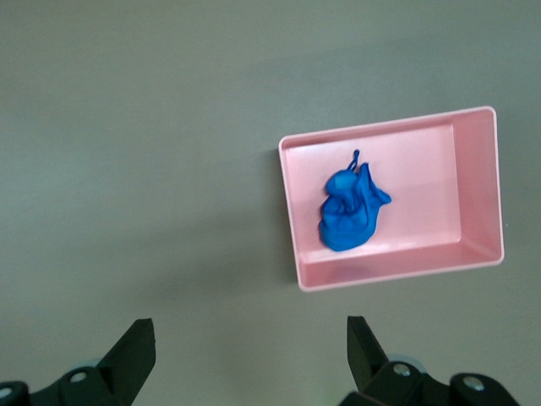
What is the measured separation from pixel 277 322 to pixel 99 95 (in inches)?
20.75

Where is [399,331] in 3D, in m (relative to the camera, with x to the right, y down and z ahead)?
(0.243, 0.243, 0.622)

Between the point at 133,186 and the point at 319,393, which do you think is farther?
the point at 319,393

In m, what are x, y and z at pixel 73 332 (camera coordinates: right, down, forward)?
(-0.392, 0.253, 0.639)

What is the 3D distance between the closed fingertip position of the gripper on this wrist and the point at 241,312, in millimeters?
486

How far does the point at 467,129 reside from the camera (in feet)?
1.741

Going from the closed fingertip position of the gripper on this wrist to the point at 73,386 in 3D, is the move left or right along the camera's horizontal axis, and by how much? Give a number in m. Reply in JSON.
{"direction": "left", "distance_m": 0.051}

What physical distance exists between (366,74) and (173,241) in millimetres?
453

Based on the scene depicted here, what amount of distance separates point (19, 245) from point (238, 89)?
507 millimetres

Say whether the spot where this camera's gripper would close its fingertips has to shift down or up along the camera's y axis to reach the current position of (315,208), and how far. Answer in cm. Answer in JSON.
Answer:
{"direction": "up", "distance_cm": 5.2}

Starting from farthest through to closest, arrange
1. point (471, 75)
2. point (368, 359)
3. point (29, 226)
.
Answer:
point (29, 226) > point (471, 75) > point (368, 359)

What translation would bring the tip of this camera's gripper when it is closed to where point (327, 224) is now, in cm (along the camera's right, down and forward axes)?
(10.9, -2.4, 42.2)

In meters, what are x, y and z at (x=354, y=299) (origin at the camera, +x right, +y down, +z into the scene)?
(0.155, 0.178, 0.616)

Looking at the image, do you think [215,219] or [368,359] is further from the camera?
[215,219]

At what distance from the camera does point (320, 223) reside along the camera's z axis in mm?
595

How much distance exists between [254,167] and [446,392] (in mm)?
507

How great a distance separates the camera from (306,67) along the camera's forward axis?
556 mm

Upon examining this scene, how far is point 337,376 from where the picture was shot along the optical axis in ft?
2.097

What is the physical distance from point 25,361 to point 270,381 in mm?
492

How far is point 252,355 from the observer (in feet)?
2.090

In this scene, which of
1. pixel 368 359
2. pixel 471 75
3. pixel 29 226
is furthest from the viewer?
pixel 29 226

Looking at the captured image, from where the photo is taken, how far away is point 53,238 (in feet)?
2.007

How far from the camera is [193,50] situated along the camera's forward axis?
0.557 m

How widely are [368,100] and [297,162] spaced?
0.161 m

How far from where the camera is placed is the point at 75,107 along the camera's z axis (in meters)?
0.576

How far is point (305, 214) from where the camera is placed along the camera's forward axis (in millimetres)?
597

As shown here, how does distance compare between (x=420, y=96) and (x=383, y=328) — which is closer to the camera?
(x=420, y=96)
